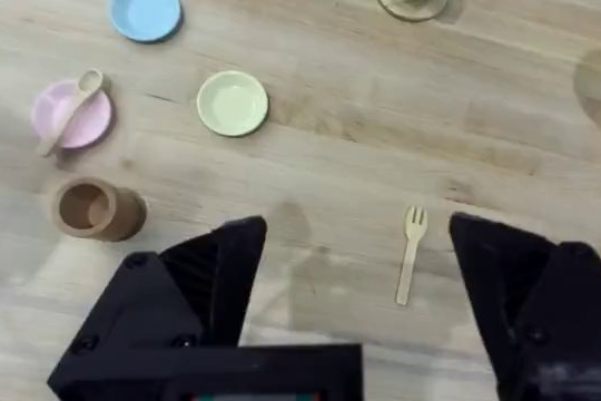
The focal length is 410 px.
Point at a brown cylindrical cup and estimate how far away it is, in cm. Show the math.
Pixel: (98, 209)
Edges: (94, 238), (104, 181)
Size in the image = √((104 − 94)² + (238 − 181)²) = 58 px
True size ≈ 5.5 cm
Distance from the camera = focal length × true size / size in the image = 410 × 5.5 / 58 = 38.9 cm
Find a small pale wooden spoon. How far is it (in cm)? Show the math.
Pixel: (90, 82)
Edges: (38, 154), (99, 71)
Size in the image = √((99 − 38)² + (154 − 71)²) = 103 px
True size ≈ 11.2 cm
Distance from the camera = focal length × true size / size in the image = 410 × 11.2 / 103 = 44.6 cm
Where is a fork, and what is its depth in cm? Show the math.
Pixel: (417, 218)
Edges: (406, 304), (418, 207)
Size in the image = √((418 − 406)² + (304 − 207)²) = 98 px
True size ≈ 11.2 cm
Distance from the camera = focal length × true size / size in the image = 410 × 11.2 / 98 = 46.9 cm
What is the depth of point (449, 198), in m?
0.491
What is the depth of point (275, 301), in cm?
44.3
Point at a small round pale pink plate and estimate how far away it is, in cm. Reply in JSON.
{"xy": [88, 126], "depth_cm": 44.8}
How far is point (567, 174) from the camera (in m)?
0.518
